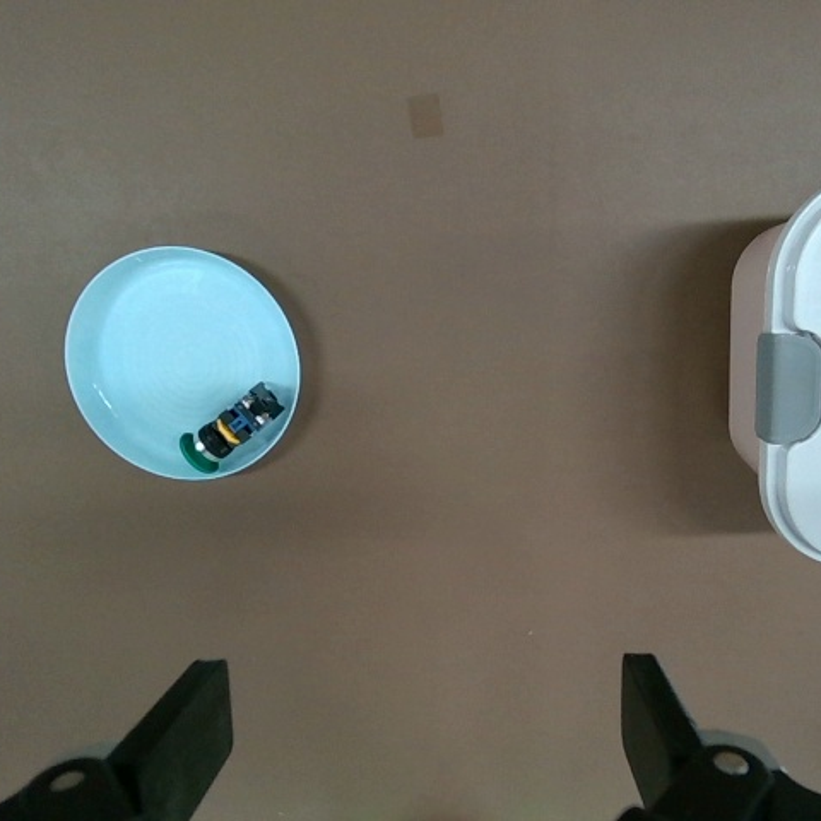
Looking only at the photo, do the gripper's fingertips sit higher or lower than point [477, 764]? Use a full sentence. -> The gripper's fingertips are higher in the photo.
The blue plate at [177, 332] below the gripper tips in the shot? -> No.
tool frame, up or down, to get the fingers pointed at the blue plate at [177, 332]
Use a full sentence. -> For pointing at the blue plate at [177, 332], the required vertical shift in the gripper frame is up.
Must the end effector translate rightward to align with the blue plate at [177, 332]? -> no
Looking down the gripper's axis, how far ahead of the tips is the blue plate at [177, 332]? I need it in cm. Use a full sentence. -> Along where the gripper points, the separation between its tips and the blue plate at [177, 332] is 37.2 centimetres.
